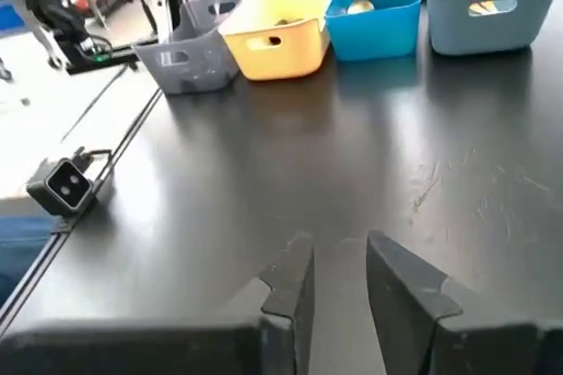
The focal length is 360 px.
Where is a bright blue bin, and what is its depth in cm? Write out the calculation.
Location: (373, 34)
Edges: (329, 30), (418, 30)
Apparent size = 418 - 329 = 89 px
Real size ≈ 11.5 cm
Depth = focal length × real size / apparent size = 360 × 11.5 / 89 = 46.5 cm
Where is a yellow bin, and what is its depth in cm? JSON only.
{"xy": [273, 32], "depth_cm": 45.4}
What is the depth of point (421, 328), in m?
0.069
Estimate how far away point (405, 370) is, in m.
0.077
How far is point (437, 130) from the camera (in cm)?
35.5
